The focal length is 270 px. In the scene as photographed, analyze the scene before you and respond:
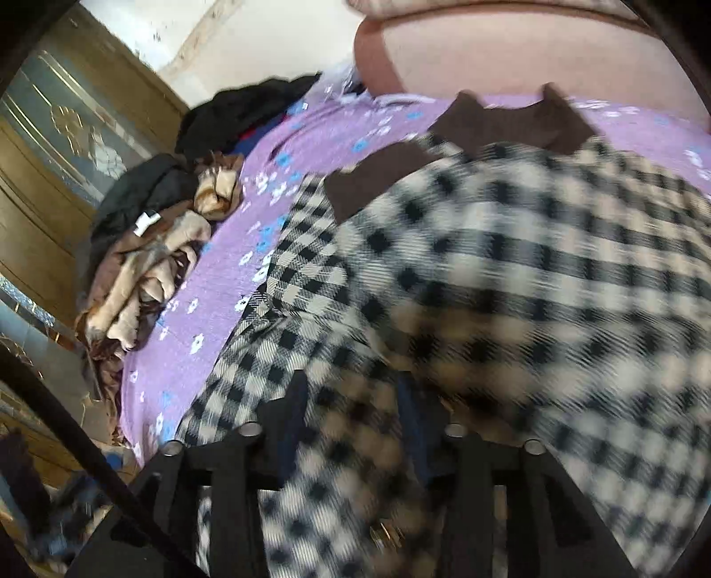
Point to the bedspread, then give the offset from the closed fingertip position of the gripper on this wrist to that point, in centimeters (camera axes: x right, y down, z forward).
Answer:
(187, 320), offset (-22.5, -1.7, 19.7)

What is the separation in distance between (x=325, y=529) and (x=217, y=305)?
26.5 cm

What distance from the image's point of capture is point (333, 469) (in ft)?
0.46

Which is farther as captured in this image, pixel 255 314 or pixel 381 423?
pixel 255 314

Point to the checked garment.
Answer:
(511, 276)

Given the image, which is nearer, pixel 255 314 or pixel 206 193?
pixel 255 314

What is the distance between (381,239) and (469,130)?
0.18 metres

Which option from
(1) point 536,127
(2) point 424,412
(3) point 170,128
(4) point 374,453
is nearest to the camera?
(2) point 424,412

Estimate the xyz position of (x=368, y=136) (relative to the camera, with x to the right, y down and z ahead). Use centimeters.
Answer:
(2.6, -25.1, 34.9)

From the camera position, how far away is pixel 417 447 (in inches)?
2.91

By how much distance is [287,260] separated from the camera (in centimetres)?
22.9

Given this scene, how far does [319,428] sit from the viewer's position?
0.521 feet

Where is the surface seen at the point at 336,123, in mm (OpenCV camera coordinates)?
(-27, -332, 416)

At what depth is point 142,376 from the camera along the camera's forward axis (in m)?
0.33

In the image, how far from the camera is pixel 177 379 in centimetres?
27.0

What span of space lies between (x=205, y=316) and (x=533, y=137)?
404mm

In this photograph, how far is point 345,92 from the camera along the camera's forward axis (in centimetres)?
44.8

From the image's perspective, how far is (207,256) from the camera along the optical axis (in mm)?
396

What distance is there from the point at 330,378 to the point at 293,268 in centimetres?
9.5
